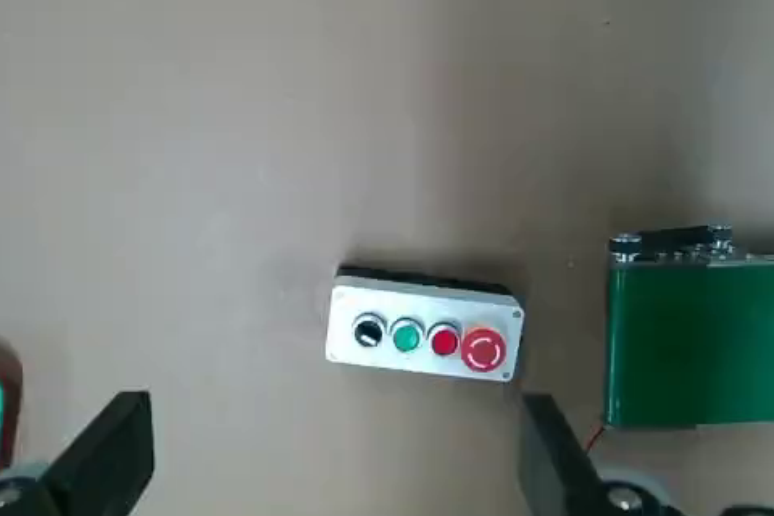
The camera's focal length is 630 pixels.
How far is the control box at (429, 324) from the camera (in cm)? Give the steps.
Real size ≈ 16.9 cm
Endpoints: (329, 313), (519, 335)
Size in pixels = √((519 - 329)² + (335 - 313)²) = 191 px
Distance = focal length × real size / size in pixels = 630 × 16.9 / 191 = 55.7 cm
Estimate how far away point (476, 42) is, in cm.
57.5
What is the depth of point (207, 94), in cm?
58.0
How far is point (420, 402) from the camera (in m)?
0.64
